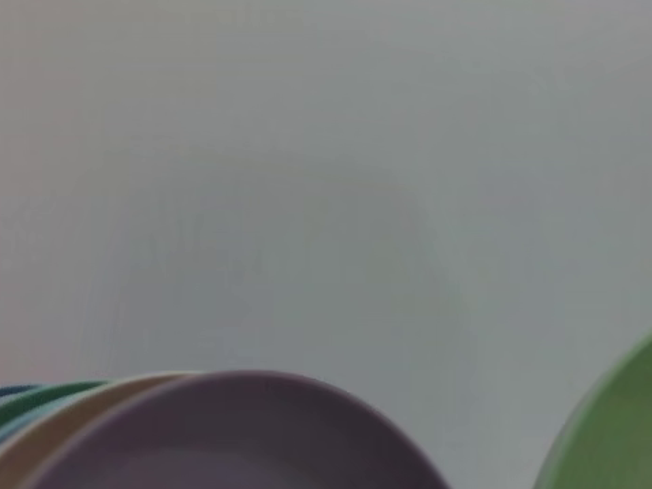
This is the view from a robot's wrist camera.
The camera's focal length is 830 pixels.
What's the straight distance from the point at (581, 98) over to the point at (121, 181)? Give it in meters. Round it.
Somewhere around 0.30 m.
What is the true 3D distance from the point at (595, 327) to the point at (195, 343)? Give it in meters. Round it.
Straight line: 0.25 m.
Between the point at (123, 202) and the point at (490, 222), which is nearer the lens?
Going with the point at (123, 202).
closer to camera: the point at (121, 181) or the point at (581, 98)?
The point at (121, 181) is nearer.
